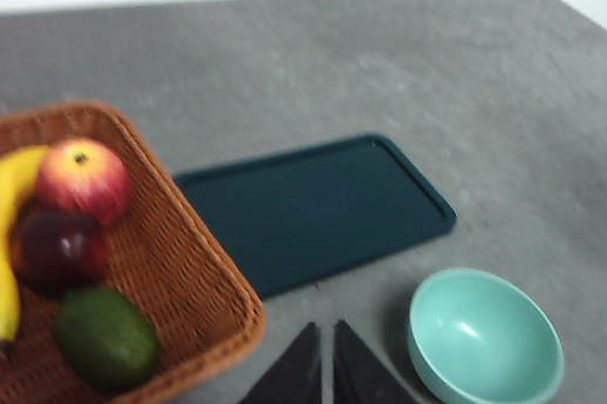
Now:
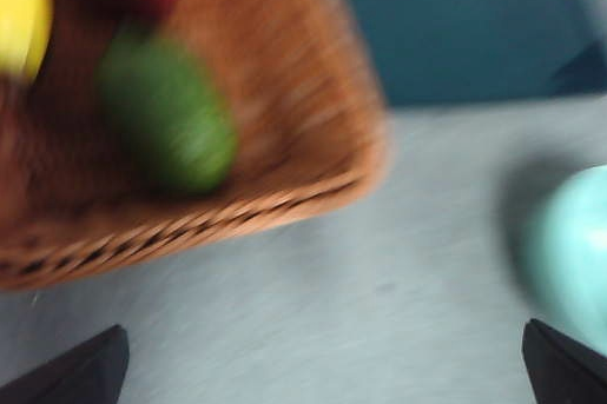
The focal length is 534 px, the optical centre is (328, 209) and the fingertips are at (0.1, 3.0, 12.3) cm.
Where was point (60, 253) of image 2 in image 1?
out of view
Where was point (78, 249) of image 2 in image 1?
out of view
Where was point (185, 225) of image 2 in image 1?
[123, 402]
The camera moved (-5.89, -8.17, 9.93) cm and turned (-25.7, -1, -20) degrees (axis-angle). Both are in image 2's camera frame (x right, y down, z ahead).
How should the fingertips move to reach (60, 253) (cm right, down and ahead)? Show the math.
Match in image 1: out of view, so can't triangulate
Estimated depth ≈ 19.8 cm
Right of the camera = (x - centre x) * depth / focal length = (60 - 328) * 19.8 / 534 = -9.9 cm
Down from the camera = (y - centre y) * depth / focal length = (253 - 209) * 19.8 / 534 = 1.6 cm
From the fingertips = (right, down, depth) - fingertips = (-9.9, 1.6, 19.8) - (0.1, 3.0, 12.3) = (-10.0, -1.4, 7.5) cm
Between the fingers? no
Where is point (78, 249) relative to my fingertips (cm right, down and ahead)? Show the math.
Match in image 1: out of view, so can't triangulate
Estimated depth ≈ 20.0 cm
Right of the camera = (x - centre x) * depth / focal length = (78 - 328) * 20.0 / 534 = -9.4 cm
Down from the camera = (y - centre y) * depth / focal length = (249 - 209) * 20.0 / 534 = 1.5 cm
From the fingertips = (right, down, depth) - fingertips = (-9.4, 1.5, 20.0) - (0.1, 3.0, 12.3) = (-9.5, -1.5, 7.7) cm
Between the fingers? no
